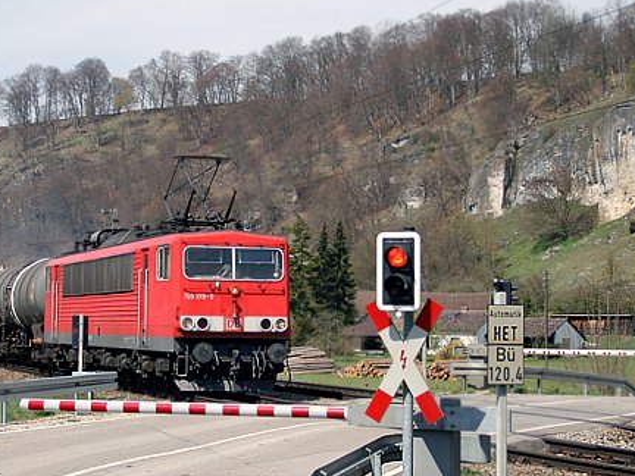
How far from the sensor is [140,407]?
1301cm

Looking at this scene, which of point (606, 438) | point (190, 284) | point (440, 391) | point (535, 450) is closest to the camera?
point (535, 450)

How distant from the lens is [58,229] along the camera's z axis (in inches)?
2654

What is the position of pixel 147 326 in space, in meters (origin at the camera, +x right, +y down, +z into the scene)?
(-3.58, 1.88, 24.52)

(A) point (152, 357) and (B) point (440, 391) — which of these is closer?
(A) point (152, 357)

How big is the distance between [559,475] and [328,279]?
208ft

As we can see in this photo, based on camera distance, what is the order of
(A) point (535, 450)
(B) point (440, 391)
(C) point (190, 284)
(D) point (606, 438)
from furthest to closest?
(B) point (440, 391)
(C) point (190, 284)
(D) point (606, 438)
(A) point (535, 450)

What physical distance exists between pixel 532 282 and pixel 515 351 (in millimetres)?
71570

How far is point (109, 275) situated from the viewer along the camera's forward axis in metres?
27.0

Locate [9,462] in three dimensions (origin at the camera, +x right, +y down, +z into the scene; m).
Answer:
(-3.88, 2.83, 14.59)

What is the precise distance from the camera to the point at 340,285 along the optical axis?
3033 inches

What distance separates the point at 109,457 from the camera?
15.1 meters

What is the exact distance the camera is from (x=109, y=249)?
27747 millimetres

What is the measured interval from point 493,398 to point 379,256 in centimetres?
1703

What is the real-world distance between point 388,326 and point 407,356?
341mm

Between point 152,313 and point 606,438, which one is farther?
point 152,313

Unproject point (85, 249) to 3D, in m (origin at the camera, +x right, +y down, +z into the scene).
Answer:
(-6.35, 0.31, 31.78)

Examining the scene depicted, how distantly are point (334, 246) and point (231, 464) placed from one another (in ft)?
206

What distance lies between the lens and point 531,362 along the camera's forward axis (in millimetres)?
47235

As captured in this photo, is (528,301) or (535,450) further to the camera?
(528,301)

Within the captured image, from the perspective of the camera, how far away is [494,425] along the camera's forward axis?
1064 centimetres

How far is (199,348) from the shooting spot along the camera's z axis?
76.1ft

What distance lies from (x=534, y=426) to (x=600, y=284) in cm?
5140
